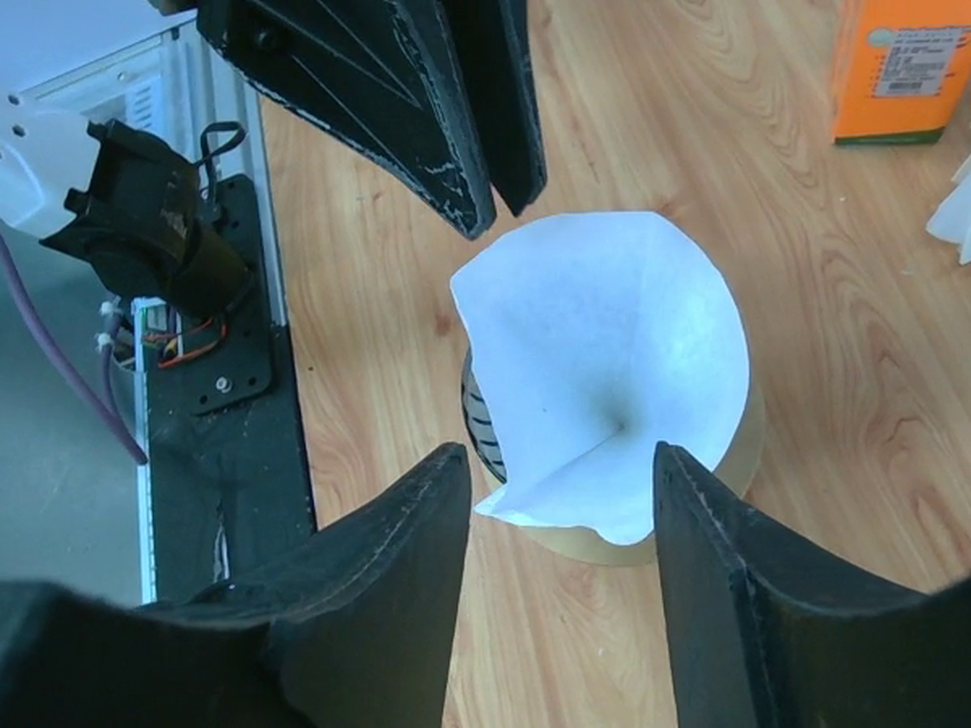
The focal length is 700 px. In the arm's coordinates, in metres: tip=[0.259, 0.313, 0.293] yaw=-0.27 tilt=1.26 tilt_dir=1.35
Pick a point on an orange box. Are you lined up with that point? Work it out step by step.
Orange box: pixel (910, 36)
Spot straight below the gripper: (580, 513)
Offset right in the picture ≈ 0.166 m
Offset up in the picture ≈ 0.269 m
Picture right, in the arm's axes = (cos(yaw), sin(yaw)) = (cos(-0.27), sin(-0.27)) = (0.964, -0.267)
Picture up, in the arm's axes = (-sin(yaw), cos(yaw)) = (0.267, 0.964)
Move = offset right × picture right + offset up × picture up = 0.166 × (0.964, -0.267) + 0.269 × (0.267, 0.964) = (0.232, 0.215) m
Goal = tip + move = (0.259, 0.313) + (0.232, 0.215) = (0.491, 0.528) m
Length of the move = √(0.232² + 0.215²) = 0.316 m
Lined up (within 0.02 m)? 0.316 ≥ 0.02, so no
